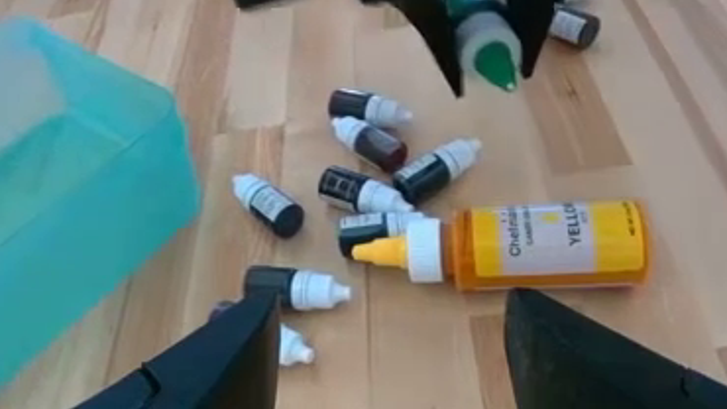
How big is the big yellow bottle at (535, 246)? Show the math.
Physical size: about 12.0 cm
Edge pixels: (352, 256), (647, 241)
Apparent size = sqrt((647 - 352)^2 + (256 - 241)^2) = 295 px
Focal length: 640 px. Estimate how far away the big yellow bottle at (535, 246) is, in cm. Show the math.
Depth = focal length * physical size / apparent size = 640 * 12.0 / 295 = 26.0 cm
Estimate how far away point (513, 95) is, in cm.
35.8
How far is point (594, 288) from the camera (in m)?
0.27
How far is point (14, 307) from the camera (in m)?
0.28
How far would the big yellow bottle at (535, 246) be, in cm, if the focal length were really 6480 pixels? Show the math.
Depth = focal length * physical size / apparent size = 6480 * 12.0 / 295 = 263.6 cm
